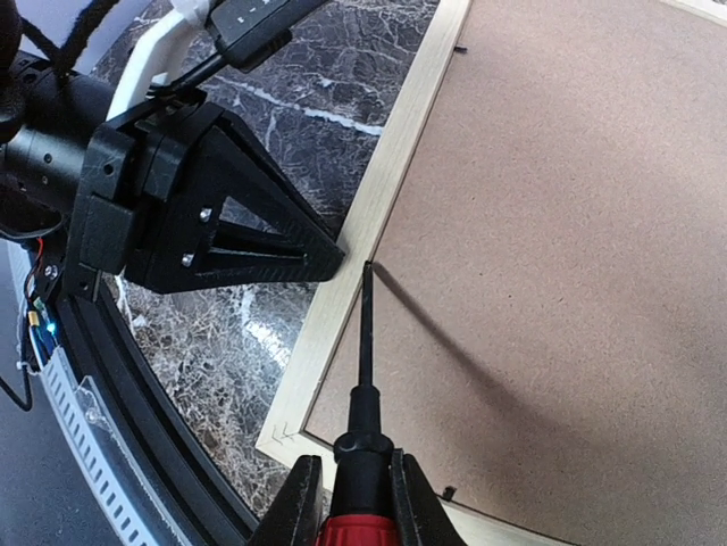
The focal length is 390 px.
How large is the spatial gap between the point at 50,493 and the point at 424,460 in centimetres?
34.4

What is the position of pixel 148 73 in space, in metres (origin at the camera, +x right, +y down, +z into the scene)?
(-0.067, -0.066, 0.104)

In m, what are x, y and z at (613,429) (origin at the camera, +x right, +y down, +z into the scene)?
(0.106, 0.063, 0.125)

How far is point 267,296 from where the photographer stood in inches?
8.33

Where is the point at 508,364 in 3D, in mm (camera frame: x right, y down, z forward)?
(63, 37, 147)

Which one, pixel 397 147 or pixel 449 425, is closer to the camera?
pixel 449 425

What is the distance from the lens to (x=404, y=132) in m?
0.18

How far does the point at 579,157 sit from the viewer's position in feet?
0.51

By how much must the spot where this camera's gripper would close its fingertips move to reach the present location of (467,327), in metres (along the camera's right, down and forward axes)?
(0.047, -0.030, 0.062)

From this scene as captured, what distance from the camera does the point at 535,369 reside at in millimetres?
143

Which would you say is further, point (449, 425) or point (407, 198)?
point (407, 198)

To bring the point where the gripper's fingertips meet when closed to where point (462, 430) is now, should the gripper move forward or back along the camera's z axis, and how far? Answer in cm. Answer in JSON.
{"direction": "forward", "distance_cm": 5.3}

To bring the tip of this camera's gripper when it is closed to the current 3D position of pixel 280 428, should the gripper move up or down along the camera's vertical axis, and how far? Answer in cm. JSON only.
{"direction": "down", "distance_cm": 2.2}

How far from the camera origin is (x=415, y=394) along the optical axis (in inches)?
6.15

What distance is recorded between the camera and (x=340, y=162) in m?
0.22

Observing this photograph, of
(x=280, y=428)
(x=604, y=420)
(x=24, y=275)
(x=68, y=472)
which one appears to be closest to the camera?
(x=604, y=420)

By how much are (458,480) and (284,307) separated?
0.404 feet

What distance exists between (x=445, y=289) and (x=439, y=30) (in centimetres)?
15.2

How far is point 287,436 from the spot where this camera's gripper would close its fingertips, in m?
0.09

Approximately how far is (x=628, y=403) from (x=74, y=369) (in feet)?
1.21

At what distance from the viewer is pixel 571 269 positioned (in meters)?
0.15

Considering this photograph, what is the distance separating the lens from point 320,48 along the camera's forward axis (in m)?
0.24

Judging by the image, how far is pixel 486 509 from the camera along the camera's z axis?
13.4 cm

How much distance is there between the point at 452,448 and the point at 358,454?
0.251 feet

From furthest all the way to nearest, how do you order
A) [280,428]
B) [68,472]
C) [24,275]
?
[24,275] > [68,472] > [280,428]

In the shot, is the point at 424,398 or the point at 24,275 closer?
the point at 424,398

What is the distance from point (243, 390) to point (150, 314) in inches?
3.64
